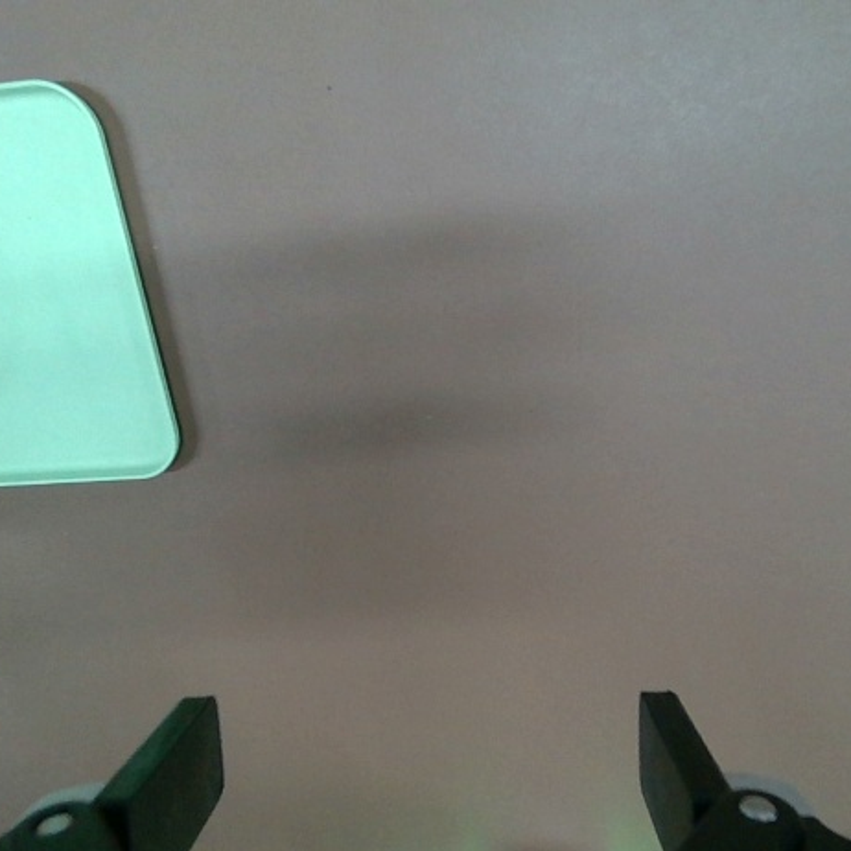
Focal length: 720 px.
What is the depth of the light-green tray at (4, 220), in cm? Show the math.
Physical span ≈ 27.8 cm
Opposite edges: (12, 84), (32, 483)
Apparent span = √((32 − 12)² + (483 − 84)²) = 400 px
Distance from the camera = focal length × physical span ÷ apparent span = 720 × 27.8 ÷ 400 = 50.0 cm
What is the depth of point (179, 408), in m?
0.512
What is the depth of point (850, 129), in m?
0.409
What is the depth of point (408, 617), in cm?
56.2
